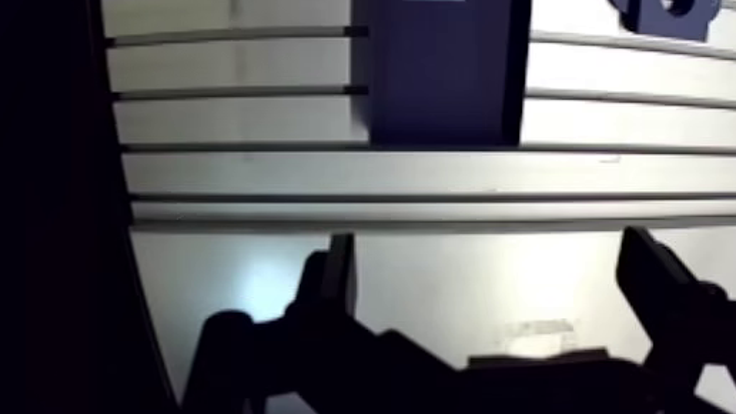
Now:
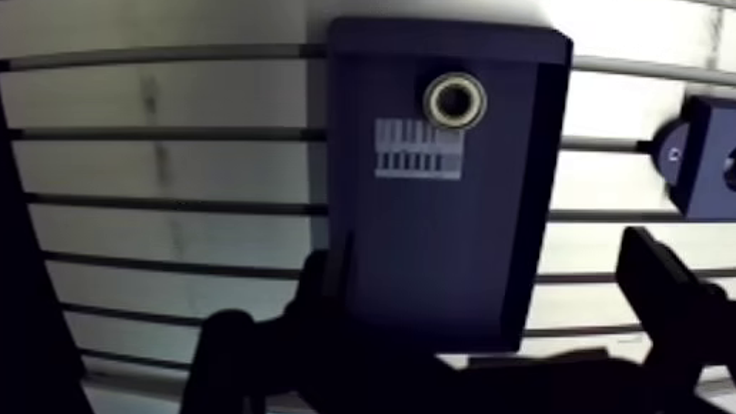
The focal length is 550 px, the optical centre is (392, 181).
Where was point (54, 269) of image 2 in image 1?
[120, 110]
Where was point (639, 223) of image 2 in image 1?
[603, 47]
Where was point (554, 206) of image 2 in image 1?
[533, 27]
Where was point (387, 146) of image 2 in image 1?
out of view
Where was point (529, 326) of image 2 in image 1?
[524, 139]
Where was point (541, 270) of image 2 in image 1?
[528, 85]
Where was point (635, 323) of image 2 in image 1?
[612, 143]
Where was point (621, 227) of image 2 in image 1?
[589, 49]
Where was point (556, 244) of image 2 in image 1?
[538, 62]
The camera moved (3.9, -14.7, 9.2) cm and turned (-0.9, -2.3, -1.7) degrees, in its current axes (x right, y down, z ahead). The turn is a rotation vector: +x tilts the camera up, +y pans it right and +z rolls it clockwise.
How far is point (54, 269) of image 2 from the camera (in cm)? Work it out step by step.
In image 1: (120, 110)
Lens distortion: too large to triangulate
Estimated depth ≈ 36.5 cm
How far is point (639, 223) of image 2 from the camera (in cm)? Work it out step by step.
In image 1: (603, 47)
Lens distortion: too large to triangulate
Estimated depth ≈ 34.5 cm
